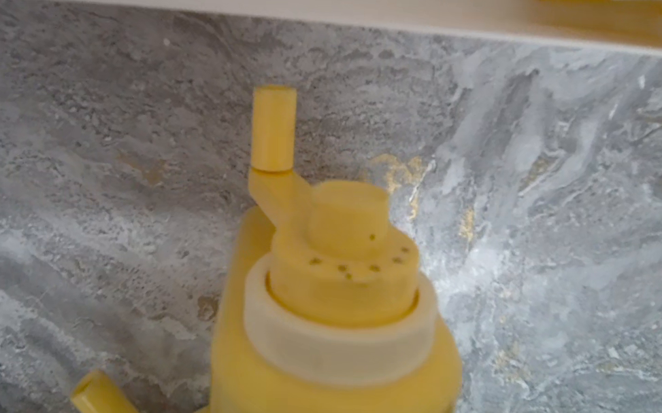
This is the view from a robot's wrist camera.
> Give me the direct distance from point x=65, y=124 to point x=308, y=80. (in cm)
In the real scene, point x=65, y=124 and point x=308, y=80 are separated by 6.9 cm, point to point.
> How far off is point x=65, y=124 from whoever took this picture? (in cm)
From where the picture was taken, point x=65, y=124 is about 13.0 cm away.
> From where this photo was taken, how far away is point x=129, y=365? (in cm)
Point x=129, y=365 appears at a camera distance of 15.9 cm.
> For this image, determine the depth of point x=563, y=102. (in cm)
Looking through the camera, point x=563, y=102 is about 14.1 cm away.
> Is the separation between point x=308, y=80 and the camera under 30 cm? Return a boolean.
true
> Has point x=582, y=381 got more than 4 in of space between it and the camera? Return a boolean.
true
